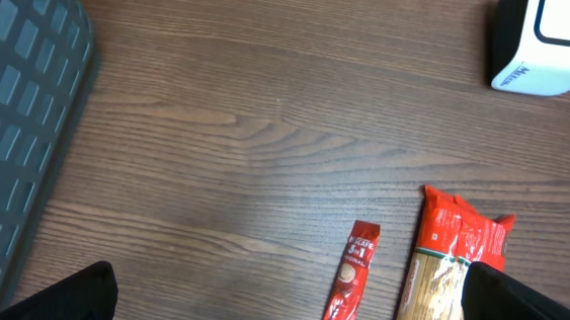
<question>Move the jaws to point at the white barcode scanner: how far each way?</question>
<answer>right by 26.1 centimetres / up by 3.6 centimetres</answer>
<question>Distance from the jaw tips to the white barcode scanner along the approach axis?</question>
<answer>about 27.0 centimetres</answer>
